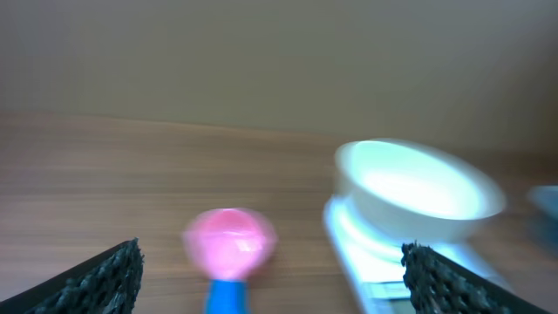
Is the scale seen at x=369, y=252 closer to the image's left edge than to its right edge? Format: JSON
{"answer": "no"}
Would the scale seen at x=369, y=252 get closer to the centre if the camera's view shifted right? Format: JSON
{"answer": "yes"}
